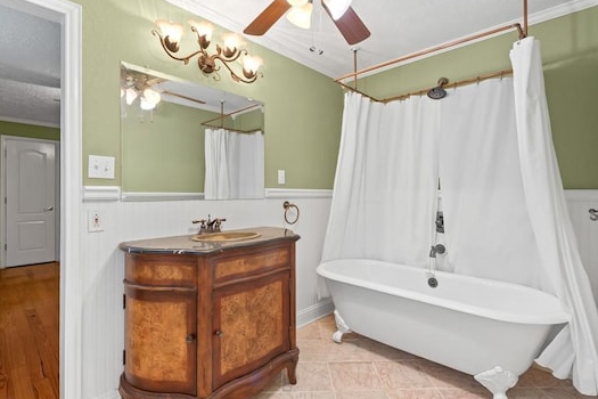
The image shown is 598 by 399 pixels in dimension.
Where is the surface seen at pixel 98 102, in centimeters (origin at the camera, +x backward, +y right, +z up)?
(-164, -106, 52)

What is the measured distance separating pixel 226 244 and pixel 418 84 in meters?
2.28

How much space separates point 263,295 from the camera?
1.78 m

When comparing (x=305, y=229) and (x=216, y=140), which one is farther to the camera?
(x=305, y=229)

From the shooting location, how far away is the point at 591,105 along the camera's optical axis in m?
2.04

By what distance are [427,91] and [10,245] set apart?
6204 millimetres

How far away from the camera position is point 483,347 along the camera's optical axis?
1.75 meters

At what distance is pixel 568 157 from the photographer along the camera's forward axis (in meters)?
2.13

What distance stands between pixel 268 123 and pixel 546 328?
87.0 inches

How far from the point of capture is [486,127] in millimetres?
2308

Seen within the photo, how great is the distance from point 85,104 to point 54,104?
350 centimetres

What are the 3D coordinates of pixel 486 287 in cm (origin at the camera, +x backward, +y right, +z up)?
(-223, 134, -63)

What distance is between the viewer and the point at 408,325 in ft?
6.72

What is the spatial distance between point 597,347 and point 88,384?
2.67 m

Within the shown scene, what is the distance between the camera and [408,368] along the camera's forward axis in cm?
214

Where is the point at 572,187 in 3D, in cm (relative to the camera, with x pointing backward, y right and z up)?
(-213, 187, 8)

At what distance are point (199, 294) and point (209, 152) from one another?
103cm

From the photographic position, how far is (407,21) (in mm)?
2234

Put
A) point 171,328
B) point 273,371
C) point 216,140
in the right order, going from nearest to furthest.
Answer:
point 171,328
point 273,371
point 216,140

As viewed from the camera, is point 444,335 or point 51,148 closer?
point 444,335

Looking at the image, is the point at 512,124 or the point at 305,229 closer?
the point at 512,124

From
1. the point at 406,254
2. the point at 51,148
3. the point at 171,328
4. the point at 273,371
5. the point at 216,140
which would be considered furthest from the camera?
the point at 51,148

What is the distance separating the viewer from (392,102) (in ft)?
9.29
